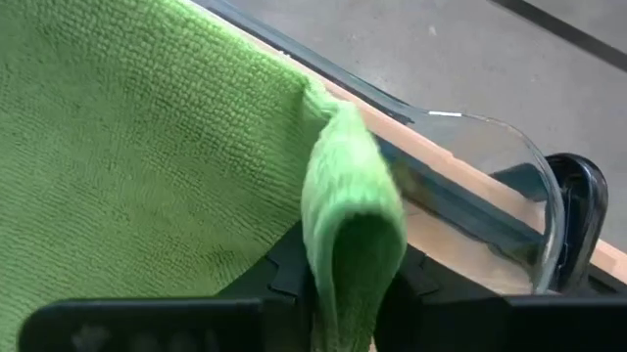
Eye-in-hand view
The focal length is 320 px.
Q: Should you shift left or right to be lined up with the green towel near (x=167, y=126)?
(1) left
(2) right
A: 1
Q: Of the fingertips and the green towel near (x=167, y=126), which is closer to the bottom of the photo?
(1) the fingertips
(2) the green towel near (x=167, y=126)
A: 1
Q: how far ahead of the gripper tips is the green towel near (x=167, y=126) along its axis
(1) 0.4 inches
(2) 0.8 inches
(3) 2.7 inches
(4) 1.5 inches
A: 2
